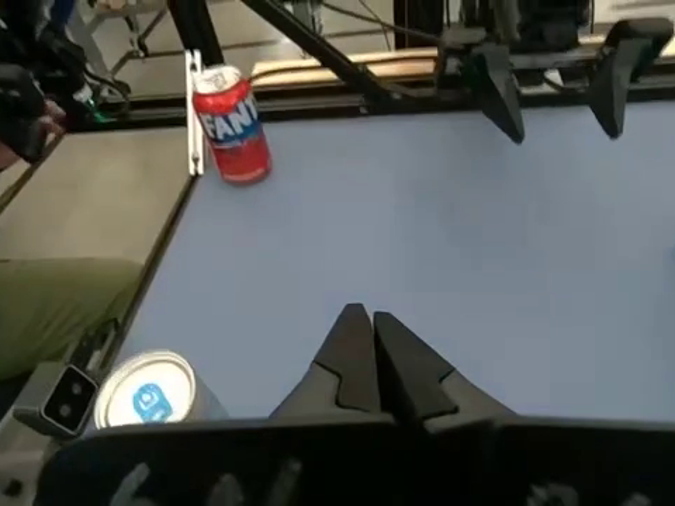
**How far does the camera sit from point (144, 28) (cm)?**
317.8 centimetres.

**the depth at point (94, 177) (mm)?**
2139 millimetres.

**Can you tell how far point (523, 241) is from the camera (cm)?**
43.8 centimetres.

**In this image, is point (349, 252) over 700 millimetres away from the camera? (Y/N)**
N.

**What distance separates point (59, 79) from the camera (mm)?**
643 millimetres.

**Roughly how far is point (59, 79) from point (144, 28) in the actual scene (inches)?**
119.1 inches.

